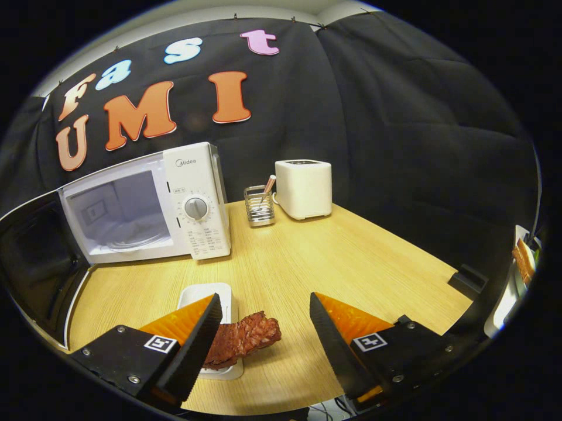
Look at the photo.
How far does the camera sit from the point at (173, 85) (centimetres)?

~50.3 cm

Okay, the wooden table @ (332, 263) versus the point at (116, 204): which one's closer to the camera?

the wooden table @ (332, 263)

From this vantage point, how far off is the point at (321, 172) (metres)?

~0.449 m

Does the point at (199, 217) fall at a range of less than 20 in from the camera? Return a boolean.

true

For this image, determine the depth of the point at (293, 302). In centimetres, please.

~24.2 cm

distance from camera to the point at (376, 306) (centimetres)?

~20.7 cm

